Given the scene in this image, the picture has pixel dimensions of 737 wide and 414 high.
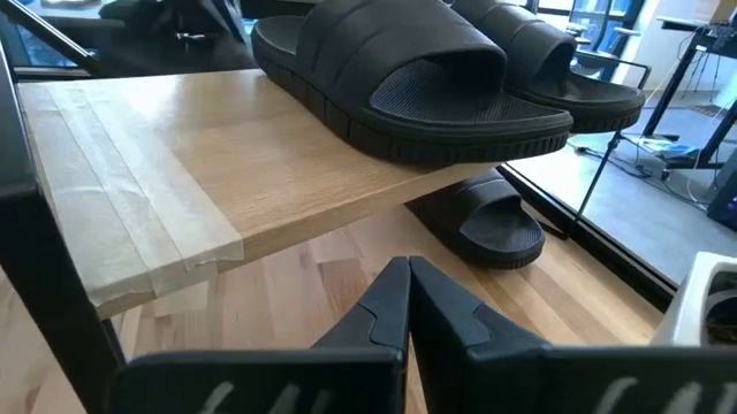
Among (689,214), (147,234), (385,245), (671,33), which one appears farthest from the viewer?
(671,33)

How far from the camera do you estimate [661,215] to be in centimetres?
267.4

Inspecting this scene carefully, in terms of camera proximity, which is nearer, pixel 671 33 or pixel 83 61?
pixel 83 61

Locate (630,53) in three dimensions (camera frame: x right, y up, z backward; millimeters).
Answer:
(2872, 1752, -4168)

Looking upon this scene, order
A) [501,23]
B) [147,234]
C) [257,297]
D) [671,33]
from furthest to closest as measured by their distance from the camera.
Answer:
1. [671,33]
2. [257,297]
3. [501,23]
4. [147,234]

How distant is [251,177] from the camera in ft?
0.507

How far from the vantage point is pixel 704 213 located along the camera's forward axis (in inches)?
109.48

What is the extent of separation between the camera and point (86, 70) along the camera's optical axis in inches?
23.69

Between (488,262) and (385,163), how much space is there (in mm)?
207

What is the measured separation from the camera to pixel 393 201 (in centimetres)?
16.7

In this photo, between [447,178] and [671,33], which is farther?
[671,33]

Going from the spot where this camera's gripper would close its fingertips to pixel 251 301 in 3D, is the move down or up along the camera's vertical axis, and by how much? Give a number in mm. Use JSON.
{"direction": "down", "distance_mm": 53}

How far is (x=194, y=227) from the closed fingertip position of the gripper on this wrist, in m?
0.073

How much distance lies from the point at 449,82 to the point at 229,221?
6.07 inches

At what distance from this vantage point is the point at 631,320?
1.032 ft

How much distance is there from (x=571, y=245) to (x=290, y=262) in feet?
0.964

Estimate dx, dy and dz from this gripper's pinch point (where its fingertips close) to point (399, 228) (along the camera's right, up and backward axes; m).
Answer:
(0.014, -0.002, -0.279)

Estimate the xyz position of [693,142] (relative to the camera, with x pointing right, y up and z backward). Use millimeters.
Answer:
(3206, 672, -3724)

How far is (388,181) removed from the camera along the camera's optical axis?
0.164 meters

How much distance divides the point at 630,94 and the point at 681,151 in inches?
171.24

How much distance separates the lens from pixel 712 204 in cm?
279.6

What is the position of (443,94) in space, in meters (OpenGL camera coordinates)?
(0.038, 0.064, -0.209)

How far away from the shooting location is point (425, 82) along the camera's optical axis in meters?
0.216

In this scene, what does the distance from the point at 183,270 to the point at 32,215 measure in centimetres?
4.0

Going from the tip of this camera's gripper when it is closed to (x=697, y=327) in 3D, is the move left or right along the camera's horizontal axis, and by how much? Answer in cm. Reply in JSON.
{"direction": "right", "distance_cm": 9.7}

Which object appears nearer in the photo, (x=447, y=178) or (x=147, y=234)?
(x=147, y=234)

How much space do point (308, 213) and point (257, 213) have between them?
1.8cm
